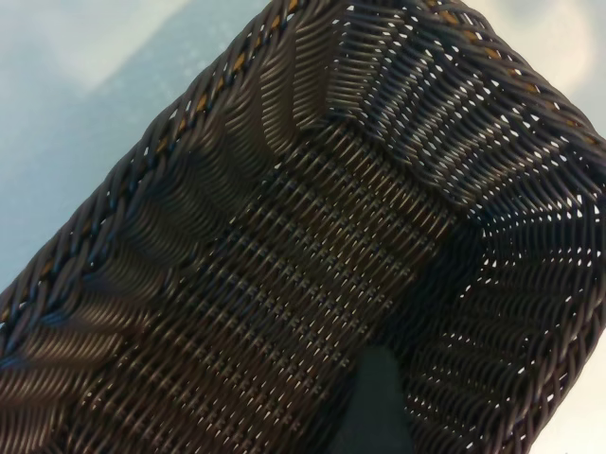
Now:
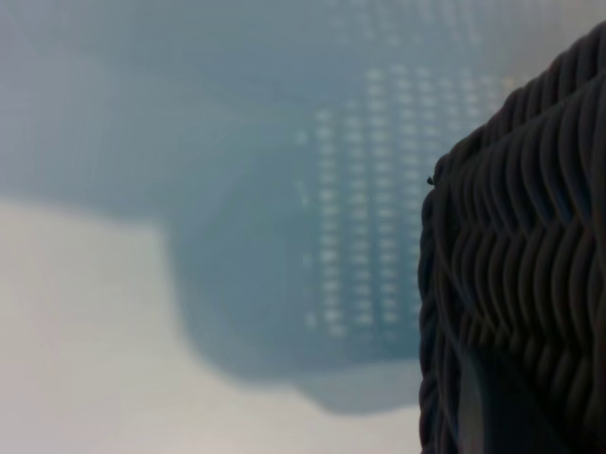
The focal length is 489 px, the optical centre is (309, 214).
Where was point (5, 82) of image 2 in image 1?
out of view
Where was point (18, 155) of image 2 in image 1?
out of view
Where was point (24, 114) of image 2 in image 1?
out of view
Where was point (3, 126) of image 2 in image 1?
out of view
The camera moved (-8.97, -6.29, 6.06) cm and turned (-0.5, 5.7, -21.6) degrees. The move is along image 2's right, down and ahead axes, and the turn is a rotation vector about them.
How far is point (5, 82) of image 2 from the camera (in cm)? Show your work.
Match in image 1: out of view, so can't triangulate
Depth ≈ 13.8 cm
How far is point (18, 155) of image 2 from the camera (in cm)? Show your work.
Match in image 1: out of view, so can't triangulate
Depth ≈ 13.9 cm
